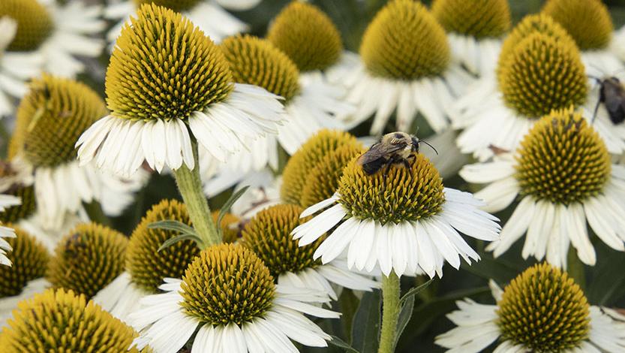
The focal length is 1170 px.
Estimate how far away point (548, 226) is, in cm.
43.6
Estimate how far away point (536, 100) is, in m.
0.493
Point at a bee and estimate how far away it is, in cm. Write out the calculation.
Location: (391, 152)
Edges: (359, 164), (423, 140)
Size in the image = sqrt((423 - 359)^2 + (164 - 140)^2) = 68 px
Real size ≈ 2.1 cm
Depth = focal length * real size / size in the image = 1170 * 2.1 / 68 = 36.1 cm
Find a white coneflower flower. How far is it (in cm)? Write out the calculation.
Location: (398, 220)
Edges: (295, 227), (498, 224)
Size in the image = sqrt((498 - 295)^2 + (227 - 224)^2) = 203 px
Real size ≈ 6.1 cm
Depth = focal length * real size / size in the image = 1170 * 6.1 / 203 = 35.2 cm
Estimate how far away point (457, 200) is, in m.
0.367
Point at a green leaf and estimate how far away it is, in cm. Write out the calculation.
Location: (229, 206)
Edges: (215, 226), (246, 185)
Size in the image = sqrt((246 - 215)^2 + (226 - 185)^2) = 51 px
Real size ≈ 1.6 cm
Depth = focal length * real size / size in the image = 1170 * 1.6 / 51 = 36.7 cm
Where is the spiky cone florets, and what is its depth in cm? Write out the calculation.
Location: (392, 191)
Edges: (338, 193), (443, 190)
Size in the image = sqrt((443 - 338)^2 + (193 - 190)^2) = 105 px
Real size ≈ 3.1 cm
Depth = focal length * real size / size in the image = 1170 * 3.1 / 105 = 34.5 cm
